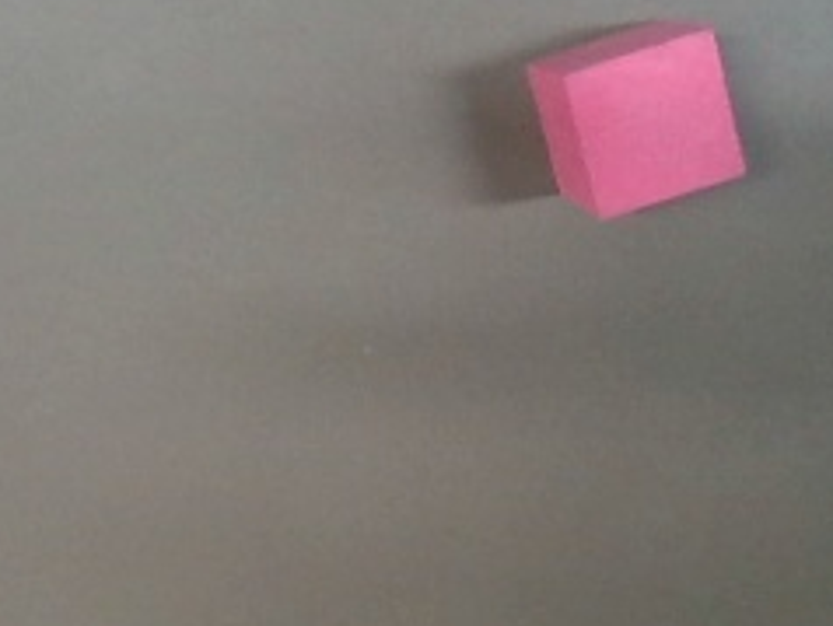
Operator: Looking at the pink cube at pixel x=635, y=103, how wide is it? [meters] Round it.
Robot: 0.07m
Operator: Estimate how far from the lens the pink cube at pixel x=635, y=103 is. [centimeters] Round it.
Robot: 51cm
